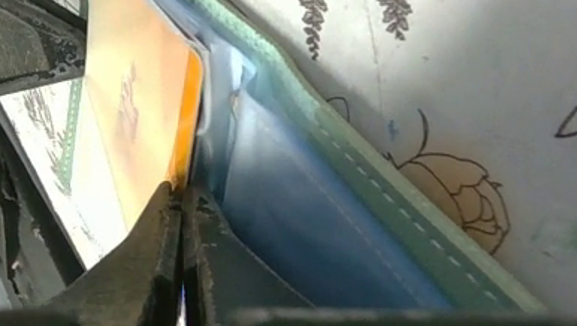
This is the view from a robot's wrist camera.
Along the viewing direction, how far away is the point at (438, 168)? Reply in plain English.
In camera coordinates, the point at (438, 168) has a depth of 9.6 cm.

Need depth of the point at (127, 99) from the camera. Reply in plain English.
The scene depth at the point at (127, 99) is 15.6 cm.

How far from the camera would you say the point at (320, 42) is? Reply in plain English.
In camera coordinates, the point at (320, 42) has a depth of 10.8 cm.

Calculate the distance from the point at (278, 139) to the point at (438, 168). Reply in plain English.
As the crow flies, the point at (278, 139) to the point at (438, 168) is 3.0 cm.

